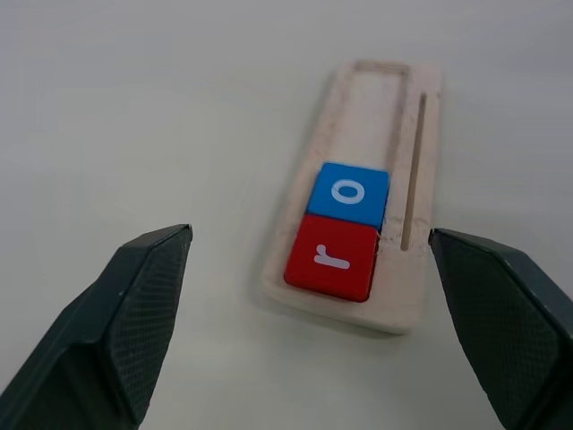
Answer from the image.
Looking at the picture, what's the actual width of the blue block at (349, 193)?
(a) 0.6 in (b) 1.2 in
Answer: (b)
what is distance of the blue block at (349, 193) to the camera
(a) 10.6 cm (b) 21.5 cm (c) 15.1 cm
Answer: (c)
